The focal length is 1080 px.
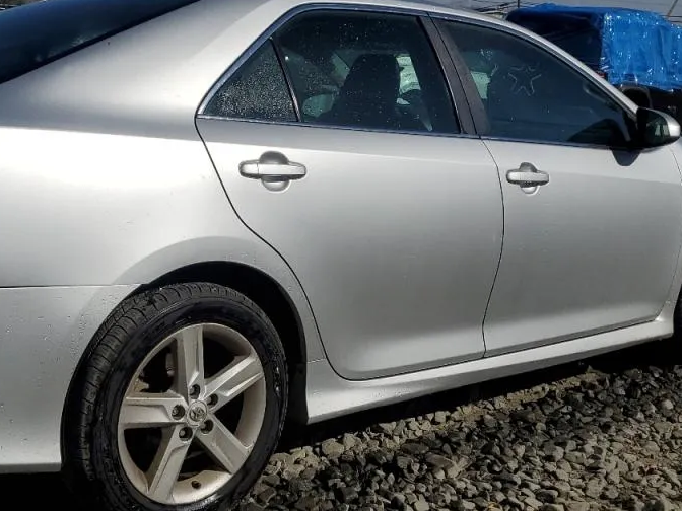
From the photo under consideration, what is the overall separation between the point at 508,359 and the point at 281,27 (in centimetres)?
144

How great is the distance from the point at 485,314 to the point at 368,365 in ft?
1.86

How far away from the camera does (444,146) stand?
140 inches

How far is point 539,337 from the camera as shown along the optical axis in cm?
396

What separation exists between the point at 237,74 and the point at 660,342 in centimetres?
260

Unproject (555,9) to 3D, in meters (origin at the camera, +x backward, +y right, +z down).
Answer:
(-16.91, 3.28, -3.79)

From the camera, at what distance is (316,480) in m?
3.45

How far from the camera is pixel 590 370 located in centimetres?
486

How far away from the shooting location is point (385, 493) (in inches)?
133

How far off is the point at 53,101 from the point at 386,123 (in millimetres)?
1194

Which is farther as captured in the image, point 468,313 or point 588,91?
point 588,91

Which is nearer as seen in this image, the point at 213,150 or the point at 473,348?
the point at 213,150

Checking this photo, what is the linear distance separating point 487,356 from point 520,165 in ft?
2.19

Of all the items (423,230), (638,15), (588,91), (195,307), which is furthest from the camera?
(638,15)

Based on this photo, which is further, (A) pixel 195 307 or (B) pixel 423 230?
(B) pixel 423 230

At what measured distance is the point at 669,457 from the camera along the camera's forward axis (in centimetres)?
386

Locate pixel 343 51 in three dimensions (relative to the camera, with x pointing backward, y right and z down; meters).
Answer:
(-3.45, 0.01, -0.65)

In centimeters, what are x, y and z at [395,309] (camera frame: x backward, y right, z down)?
(-336, 17, 17)

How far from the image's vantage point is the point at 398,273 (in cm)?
333

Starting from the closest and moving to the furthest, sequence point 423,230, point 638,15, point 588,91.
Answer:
1. point 423,230
2. point 588,91
3. point 638,15

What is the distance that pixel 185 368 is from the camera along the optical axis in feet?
9.25

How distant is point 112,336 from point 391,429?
1.57 m

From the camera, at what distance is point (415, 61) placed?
369cm
